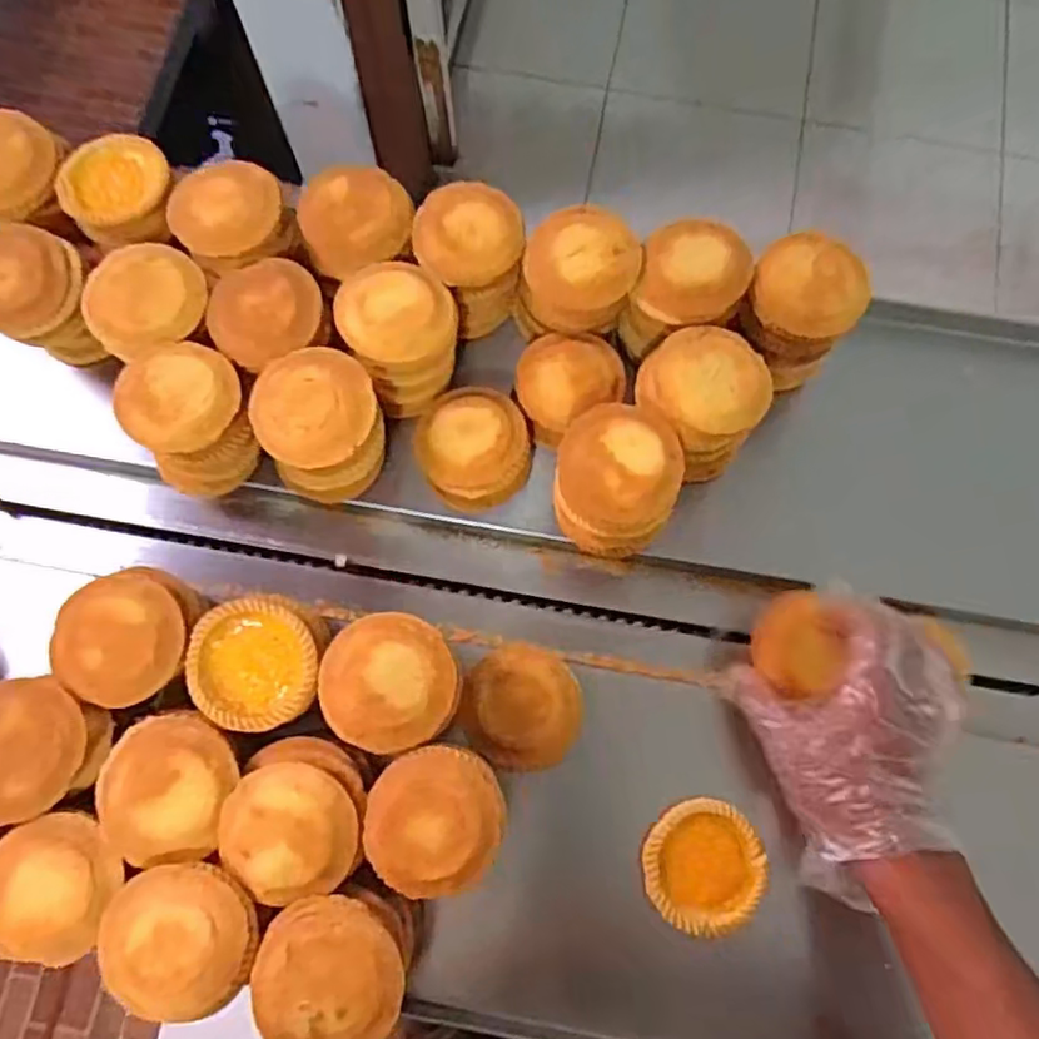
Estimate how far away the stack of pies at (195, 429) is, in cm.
50.8
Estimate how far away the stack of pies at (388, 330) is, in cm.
52.3
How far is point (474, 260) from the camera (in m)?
0.503
